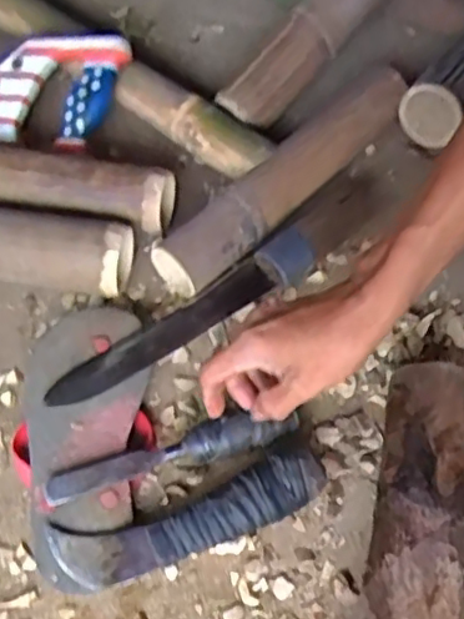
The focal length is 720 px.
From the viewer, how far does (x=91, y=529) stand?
20.43 inches

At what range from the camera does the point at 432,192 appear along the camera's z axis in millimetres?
431

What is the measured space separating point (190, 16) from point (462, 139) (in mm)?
458

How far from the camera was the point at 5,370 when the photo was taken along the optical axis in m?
0.598

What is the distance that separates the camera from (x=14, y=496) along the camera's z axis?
540mm

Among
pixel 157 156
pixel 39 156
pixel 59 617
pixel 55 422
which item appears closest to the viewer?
pixel 59 617

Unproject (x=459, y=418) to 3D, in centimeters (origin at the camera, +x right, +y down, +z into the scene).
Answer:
(16.2, 7.9, 52.4)

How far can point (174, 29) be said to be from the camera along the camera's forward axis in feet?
2.620

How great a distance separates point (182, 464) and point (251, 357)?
5.35 inches

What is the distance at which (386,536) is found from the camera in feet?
1.578

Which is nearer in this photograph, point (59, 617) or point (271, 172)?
point (59, 617)

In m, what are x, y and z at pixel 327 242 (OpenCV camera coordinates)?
(0.079, -0.052, 0.640)

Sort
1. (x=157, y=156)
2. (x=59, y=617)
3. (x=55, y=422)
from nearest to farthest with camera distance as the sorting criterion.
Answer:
(x=59, y=617), (x=55, y=422), (x=157, y=156)

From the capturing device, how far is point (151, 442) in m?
0.566

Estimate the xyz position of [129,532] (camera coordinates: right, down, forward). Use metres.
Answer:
(-0.075, 0.163, 0.509)

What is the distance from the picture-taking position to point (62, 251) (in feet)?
1.947

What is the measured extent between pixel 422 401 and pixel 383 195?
24.3cm

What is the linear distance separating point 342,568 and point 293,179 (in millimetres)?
323

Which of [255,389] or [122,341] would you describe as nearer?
[255,389]

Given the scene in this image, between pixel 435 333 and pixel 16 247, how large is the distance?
351 millimetres

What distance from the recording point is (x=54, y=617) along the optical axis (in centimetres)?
49.2

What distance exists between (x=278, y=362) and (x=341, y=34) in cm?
35.8

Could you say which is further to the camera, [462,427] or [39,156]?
[39,156]
